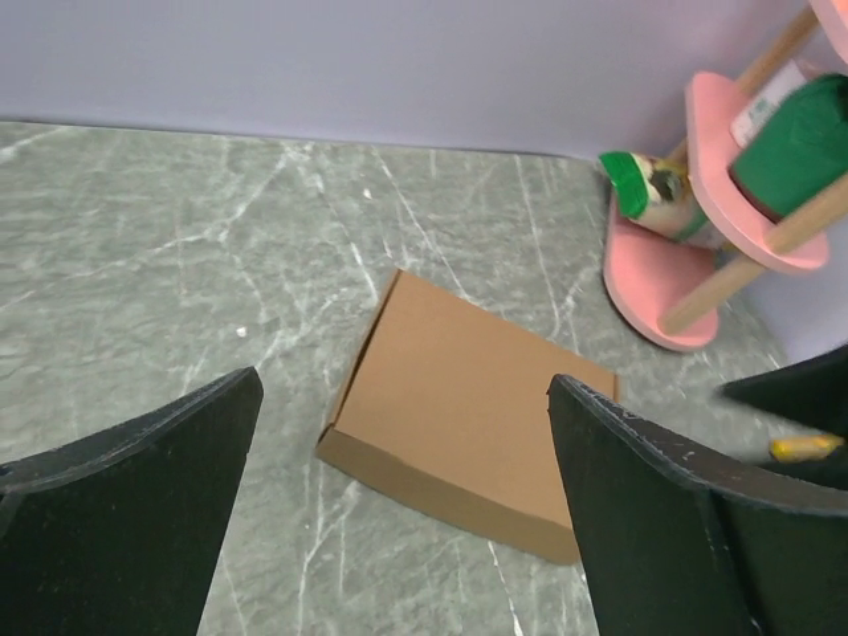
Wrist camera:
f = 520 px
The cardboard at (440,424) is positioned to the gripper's right.
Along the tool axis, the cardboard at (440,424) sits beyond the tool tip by 5.2 in.
